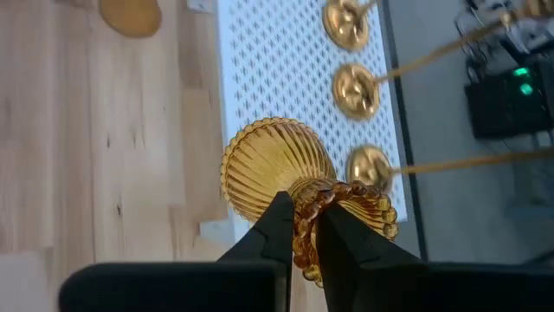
### What is the Euclidean distance between the surface at (488, 126) and the surface at (438, 111)? Answer in a sentence.
As the crow flies, the surface at (488, 126) to the surface at (438, 111) is 1.6 feet.

### What is the Euclidean distance between the surface at (496, 178) and the surface at (513, 253)? Answer in a sentence.
As the crow flies, the surface at (496, 178) to the surface at (513, 253) is 2.0 feet.

### What is the Euclidean distance between the surface at (458, 201) and the surface at (519, 251)? Answer in a sentence.
As the crow flies, the surface at (458, 201) to the surface at (519, 251) is 2.8 feet.

### camera to the surface at (496, 178) distance pls
Answer in a sentence.
As far as I can tell, the surface at (496, 178) is 7.6 feet from the camera.

### does the camera sit more than 10 feet from the surface at (488, 126)
Answer yes or no.
no

### Could you figure out which of the surface at (446, 256) and the surface at (519, 251) is farther away? Answer in a sentence.
Measured from the camera, the farther of the surface at (446, 256) and the surface at (519, 251) is the surface at (519, 251).

### From the camera, how far is the surface at (458, 201)? Answer in a sentence.
Measured from the camera, the surface at (458, 201) is 6.6 feet away.

### Tell me the distance between the camera and the surface at (438, 111). Answer in a sentence.
Looking through the camera, the surface at (438, 111) is about 6.9 feet away.

